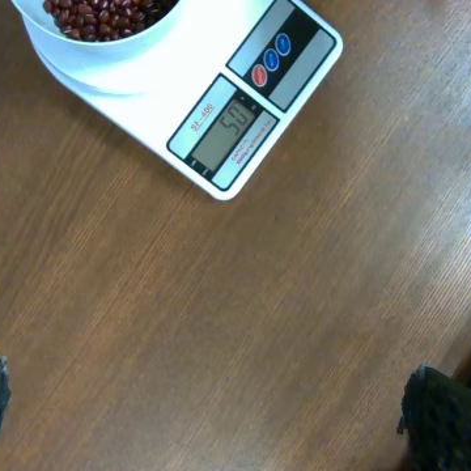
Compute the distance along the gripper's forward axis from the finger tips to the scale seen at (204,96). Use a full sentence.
In the pointing direction, the distance still to close between the jaws and the scale seen at (204,96) is 9.8 in.
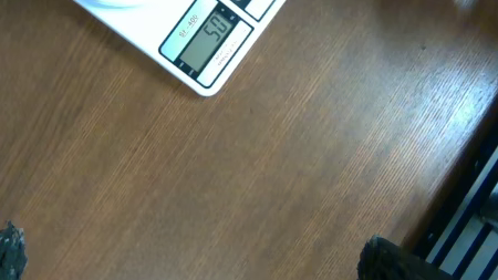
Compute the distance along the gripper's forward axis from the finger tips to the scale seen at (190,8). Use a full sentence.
In the pointing direction, the distance still to close between the jaws and the scale seen at (190,8) is 9.8 in.
